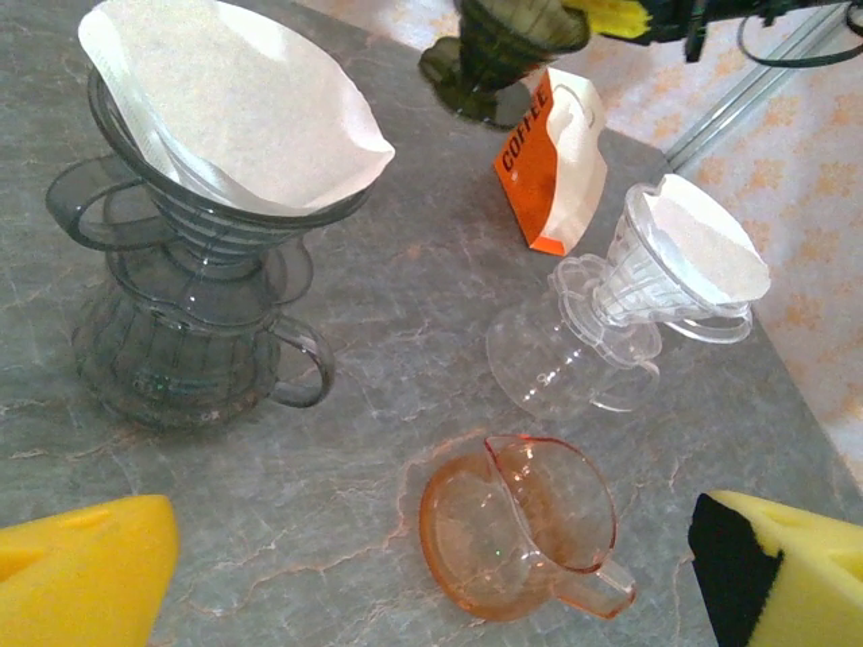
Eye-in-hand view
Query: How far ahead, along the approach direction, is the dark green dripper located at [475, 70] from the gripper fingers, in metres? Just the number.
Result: 0.354
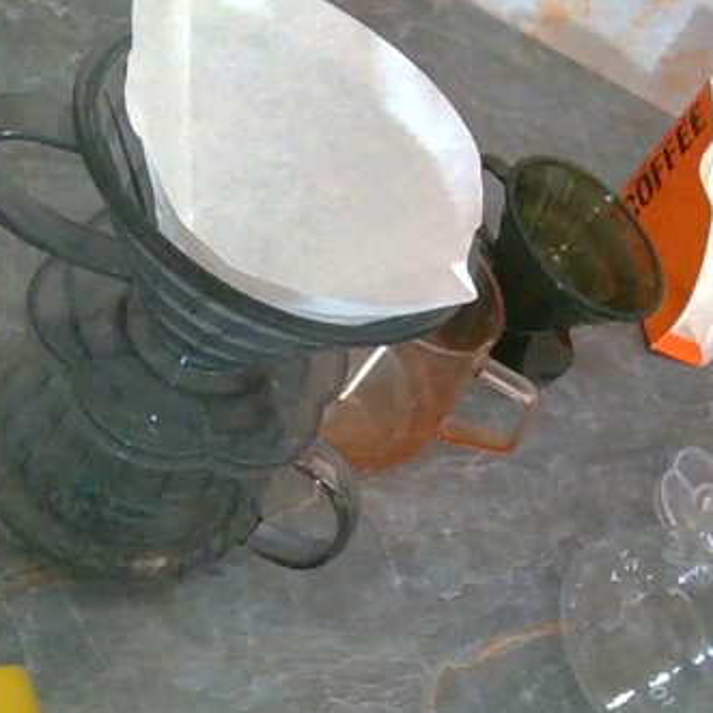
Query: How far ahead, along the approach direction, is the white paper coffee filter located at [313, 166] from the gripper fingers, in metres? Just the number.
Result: 0.128
